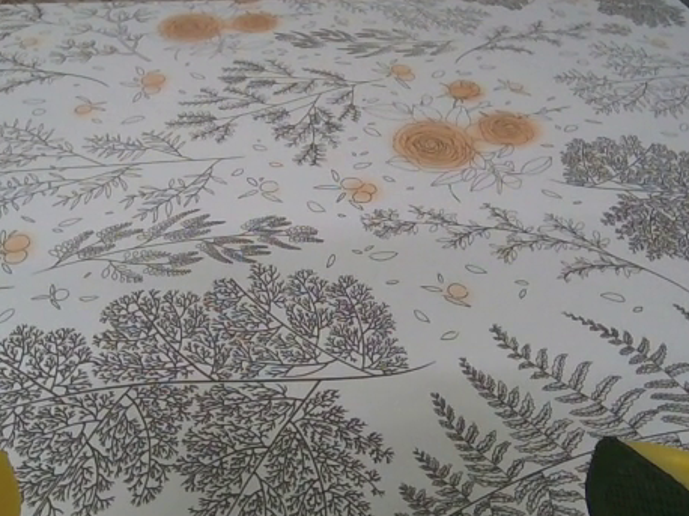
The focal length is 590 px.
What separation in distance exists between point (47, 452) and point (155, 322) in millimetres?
55

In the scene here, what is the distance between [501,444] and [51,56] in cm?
31.5

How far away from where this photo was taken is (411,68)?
34.0 cm

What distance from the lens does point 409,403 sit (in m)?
0.192

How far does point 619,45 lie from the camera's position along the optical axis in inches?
14.74

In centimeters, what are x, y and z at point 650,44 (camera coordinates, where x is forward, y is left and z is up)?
(37.8, -19.1, 13.4)

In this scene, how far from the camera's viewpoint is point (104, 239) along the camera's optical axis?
0.761ft

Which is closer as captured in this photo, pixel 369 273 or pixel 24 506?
pixel 24 506

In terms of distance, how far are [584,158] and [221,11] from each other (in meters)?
0.243

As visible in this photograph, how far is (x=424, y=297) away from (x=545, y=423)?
0.060 metres

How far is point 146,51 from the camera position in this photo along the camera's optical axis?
0.336 m

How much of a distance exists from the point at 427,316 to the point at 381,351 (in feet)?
0.079

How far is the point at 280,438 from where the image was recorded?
180mm

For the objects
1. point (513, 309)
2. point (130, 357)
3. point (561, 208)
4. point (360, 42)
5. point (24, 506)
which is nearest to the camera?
point (24, 506)

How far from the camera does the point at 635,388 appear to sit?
0.202 m

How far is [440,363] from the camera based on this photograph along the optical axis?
0.204 m

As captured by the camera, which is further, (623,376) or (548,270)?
(548,270)

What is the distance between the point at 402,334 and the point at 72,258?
0.131 m

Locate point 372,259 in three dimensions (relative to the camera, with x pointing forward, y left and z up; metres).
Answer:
(0.235, -0.011, -0.001)

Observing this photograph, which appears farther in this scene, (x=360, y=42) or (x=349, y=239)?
(x=360, y=42)

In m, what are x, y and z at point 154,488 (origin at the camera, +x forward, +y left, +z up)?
(0.166, 0.055, -0.067)

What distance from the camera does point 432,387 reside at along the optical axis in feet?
0.646

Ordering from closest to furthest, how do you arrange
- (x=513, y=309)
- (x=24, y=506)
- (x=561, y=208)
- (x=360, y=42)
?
(x=24, y=506), (x=513, y=309), (x=561, y=208), (x=360, y=42)
